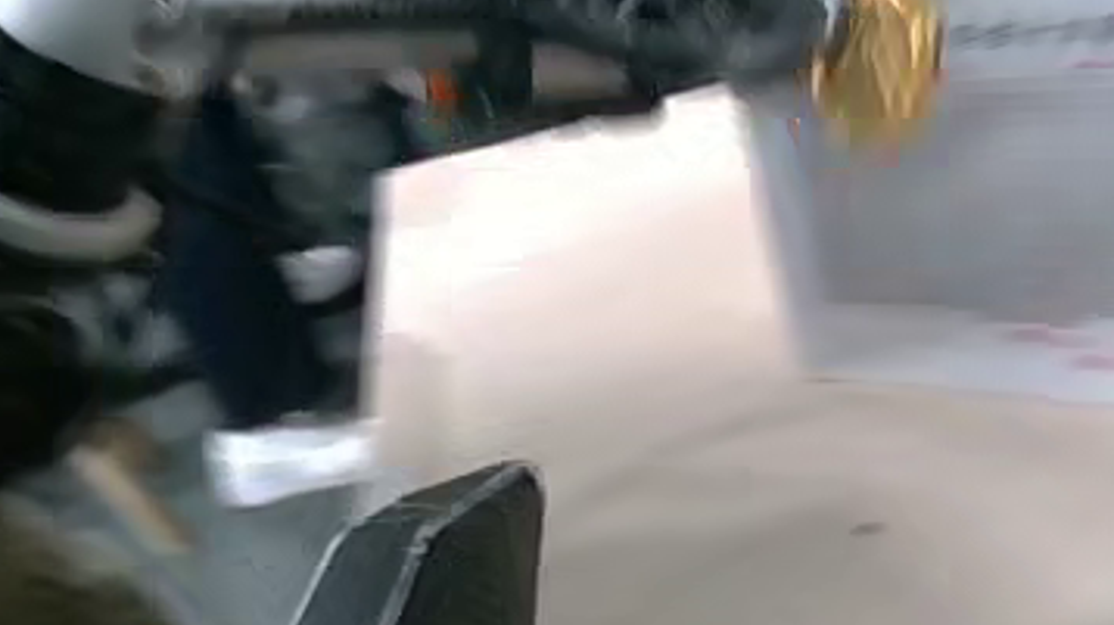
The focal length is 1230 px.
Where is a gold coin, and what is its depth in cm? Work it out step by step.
Position in the image: (879, 73)
Opposite edges: (835, 37), (939, 77)
Size in the image = √((939 - 835)² + (77 - 37)²) = 111 px
True size ≈ 1.3 cm
Depth = focal length · true size / size in the image = 1230 · 1.3 / 111 = 14.4 cm
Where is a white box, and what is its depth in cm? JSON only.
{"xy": [1084, 237], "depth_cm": 35.0}
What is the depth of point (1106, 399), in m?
0.37
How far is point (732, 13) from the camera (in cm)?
15.7
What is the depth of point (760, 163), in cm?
39.4
